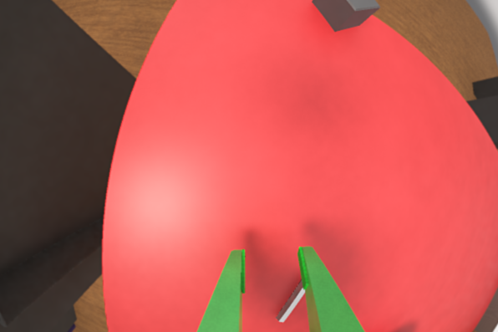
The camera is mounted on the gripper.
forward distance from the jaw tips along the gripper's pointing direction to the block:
90 millimetres.
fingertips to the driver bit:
68 millimetres.
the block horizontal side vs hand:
Right.
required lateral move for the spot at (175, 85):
Left.
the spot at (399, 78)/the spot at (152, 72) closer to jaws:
The spot at (152, 72).
